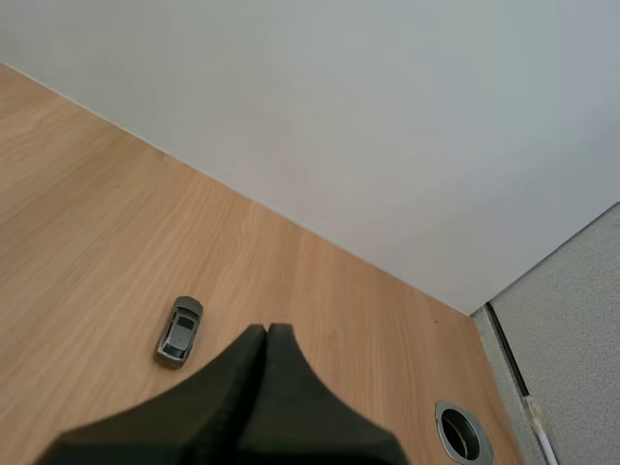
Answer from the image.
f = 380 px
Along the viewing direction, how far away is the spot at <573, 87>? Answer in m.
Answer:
0.407 metres
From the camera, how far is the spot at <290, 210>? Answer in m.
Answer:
0.531 metres
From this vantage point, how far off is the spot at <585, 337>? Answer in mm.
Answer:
451 millimetres
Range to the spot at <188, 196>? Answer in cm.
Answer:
45.5 centimetres
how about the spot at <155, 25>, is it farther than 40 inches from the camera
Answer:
No
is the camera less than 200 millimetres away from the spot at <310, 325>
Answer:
No
